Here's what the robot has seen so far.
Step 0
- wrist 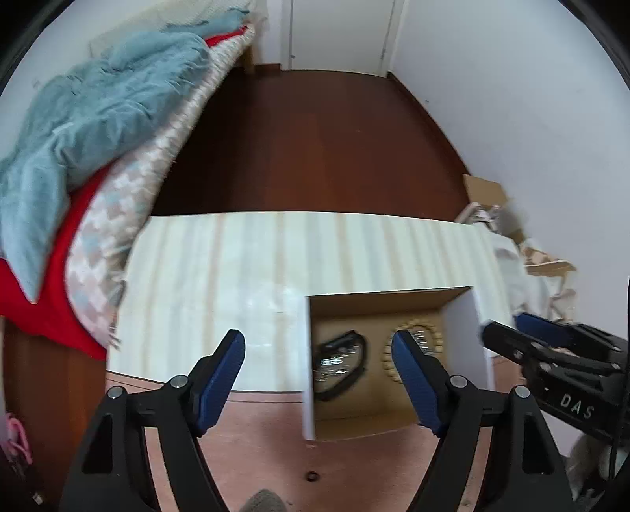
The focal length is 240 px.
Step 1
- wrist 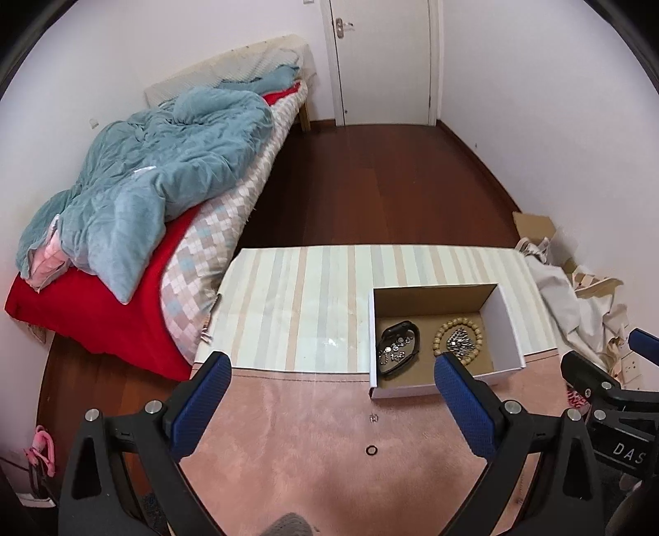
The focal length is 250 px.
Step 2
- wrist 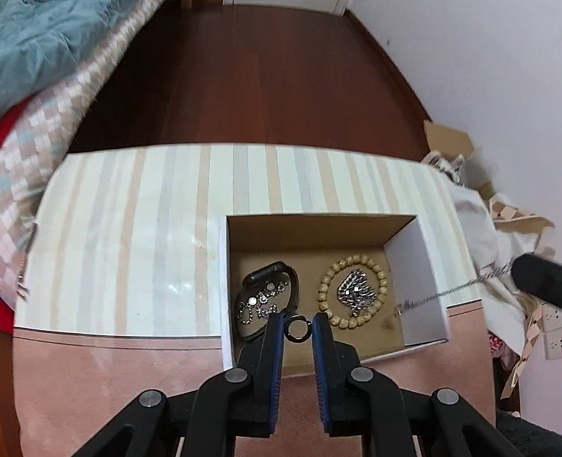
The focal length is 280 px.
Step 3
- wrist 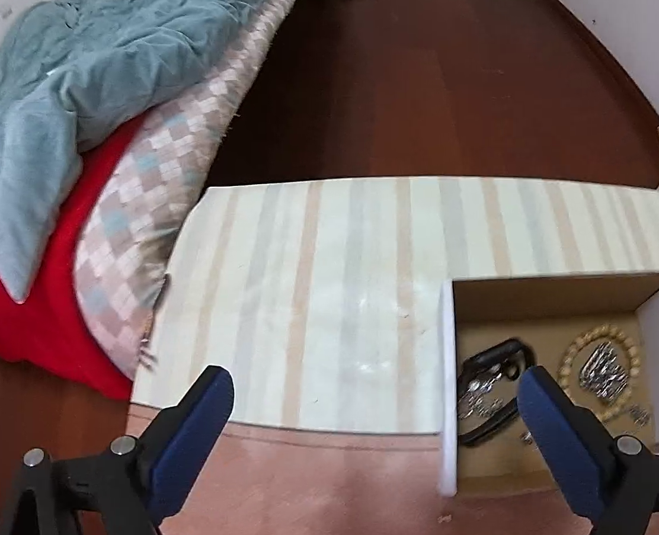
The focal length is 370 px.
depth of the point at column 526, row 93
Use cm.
around 98.6 cm

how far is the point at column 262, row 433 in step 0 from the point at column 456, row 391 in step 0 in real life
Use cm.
around 21.5 cm

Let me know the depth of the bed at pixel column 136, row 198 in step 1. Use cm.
around 36.1 cm

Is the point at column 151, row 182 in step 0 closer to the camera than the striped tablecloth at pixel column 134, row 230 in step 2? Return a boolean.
false

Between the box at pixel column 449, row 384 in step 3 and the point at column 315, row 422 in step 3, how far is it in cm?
around 11.3 cm

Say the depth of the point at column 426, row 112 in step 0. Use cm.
around 124.4 cm

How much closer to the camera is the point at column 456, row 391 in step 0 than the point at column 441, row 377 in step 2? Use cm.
17.2 cm

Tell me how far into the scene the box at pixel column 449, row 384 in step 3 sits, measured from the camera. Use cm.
around 17.1 cm

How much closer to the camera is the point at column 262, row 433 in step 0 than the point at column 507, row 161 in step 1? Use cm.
82.3 cm

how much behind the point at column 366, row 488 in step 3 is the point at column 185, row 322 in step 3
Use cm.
around 9.0 cm

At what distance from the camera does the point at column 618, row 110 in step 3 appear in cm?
around 89.3 cm

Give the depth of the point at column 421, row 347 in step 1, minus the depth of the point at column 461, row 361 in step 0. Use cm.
9.4 cm

